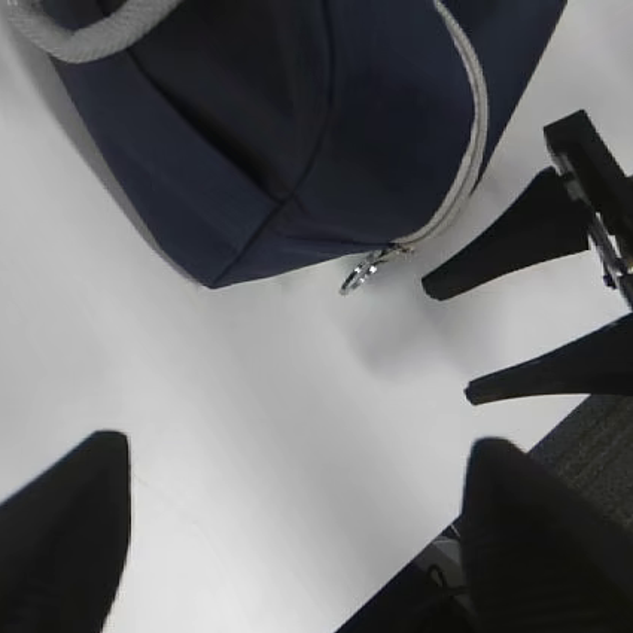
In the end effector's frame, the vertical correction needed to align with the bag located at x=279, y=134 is 50 mm up.
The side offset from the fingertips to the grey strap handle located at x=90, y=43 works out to 67 mm left.
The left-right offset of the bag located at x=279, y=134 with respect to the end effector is 7 mm left.
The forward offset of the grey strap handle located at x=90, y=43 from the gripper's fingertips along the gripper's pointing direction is 145 mm.
